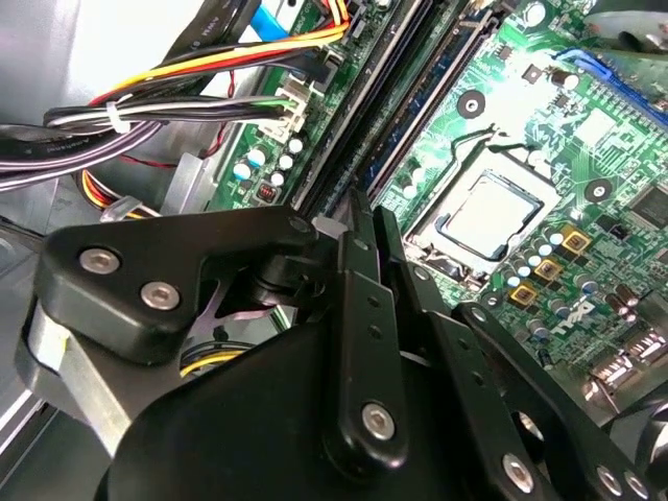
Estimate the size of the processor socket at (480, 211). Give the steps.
True size ≈ 6.5 cm
Edge pixels: (432, 266), (523, 163)
Apparent size = √((523 - 432)² + (266 - 163)²) = 137 px
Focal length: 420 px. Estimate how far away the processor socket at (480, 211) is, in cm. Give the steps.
Distance from the camera = focal length · true size / apparent size = 420 · 6.5 / 137 = 19.9 cm
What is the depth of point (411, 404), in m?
0.08
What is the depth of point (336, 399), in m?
0.07
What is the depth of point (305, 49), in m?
0.13
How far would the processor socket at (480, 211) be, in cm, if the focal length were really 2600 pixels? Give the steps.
Distance from the camera = focal length · true size / apparent size = 2600 · 6.5 / 137 = 123.4 cm
